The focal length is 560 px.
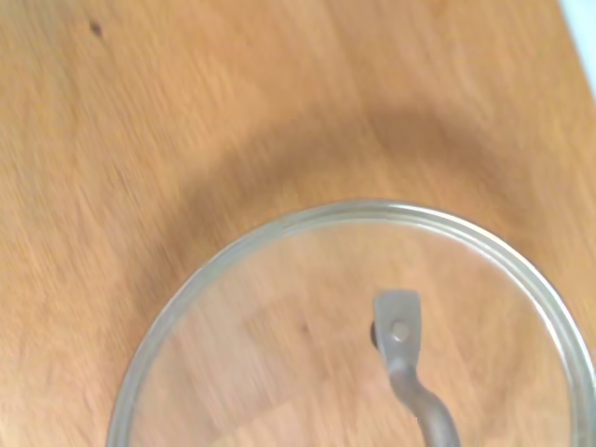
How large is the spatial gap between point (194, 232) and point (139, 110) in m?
0.042

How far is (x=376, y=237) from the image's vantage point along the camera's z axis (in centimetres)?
20.3

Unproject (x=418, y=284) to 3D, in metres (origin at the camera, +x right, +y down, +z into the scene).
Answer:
(0.042, 0.022, 0.208)

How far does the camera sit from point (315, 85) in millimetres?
197

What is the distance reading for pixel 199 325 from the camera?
18.4cm

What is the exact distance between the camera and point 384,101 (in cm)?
20.5

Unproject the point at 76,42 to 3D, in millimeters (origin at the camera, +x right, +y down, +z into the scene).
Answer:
(-70, -57, 173)

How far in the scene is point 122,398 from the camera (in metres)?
0.171

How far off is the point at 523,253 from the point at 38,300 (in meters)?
0.176

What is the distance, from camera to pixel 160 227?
0.592 ft

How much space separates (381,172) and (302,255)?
0.140 feet

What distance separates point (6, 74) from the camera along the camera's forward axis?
0.167m

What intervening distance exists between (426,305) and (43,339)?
13.0cm

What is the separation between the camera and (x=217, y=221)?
18.6 centimetres

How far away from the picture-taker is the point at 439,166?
0.212 metres

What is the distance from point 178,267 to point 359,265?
64 millimetres

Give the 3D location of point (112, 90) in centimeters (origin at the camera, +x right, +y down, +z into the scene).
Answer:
(-6.1, -4.3, 17.6)

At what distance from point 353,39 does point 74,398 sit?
151 mm
